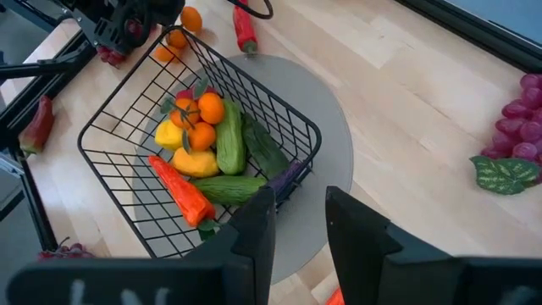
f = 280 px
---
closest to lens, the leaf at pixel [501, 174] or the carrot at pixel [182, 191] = the leaf
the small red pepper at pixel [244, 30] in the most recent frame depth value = 456 mm
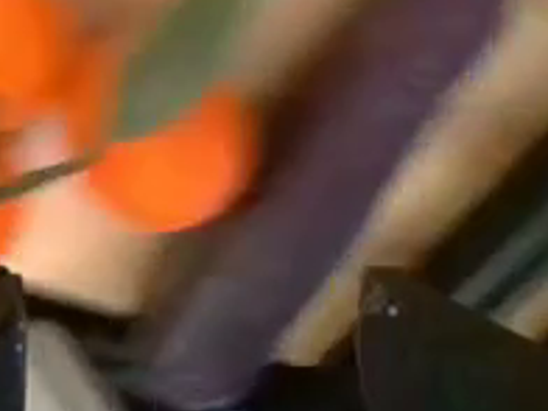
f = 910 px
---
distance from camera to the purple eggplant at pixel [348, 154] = 194 mm
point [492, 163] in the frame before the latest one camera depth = 297 mm
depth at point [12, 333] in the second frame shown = 82 mm
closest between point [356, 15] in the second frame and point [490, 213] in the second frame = point [356, 15] in the second frame
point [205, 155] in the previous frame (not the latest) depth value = 406 mm
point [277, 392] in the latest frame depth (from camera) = 284 mm
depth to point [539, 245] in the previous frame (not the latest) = 290 mm
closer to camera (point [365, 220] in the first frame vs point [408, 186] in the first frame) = point [365, 220] in the first frame
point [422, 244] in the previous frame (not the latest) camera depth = 61 mm
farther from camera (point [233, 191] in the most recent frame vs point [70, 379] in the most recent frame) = point [70, 379] in the most recent frame
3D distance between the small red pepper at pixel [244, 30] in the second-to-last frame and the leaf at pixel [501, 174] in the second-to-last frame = 407 mm
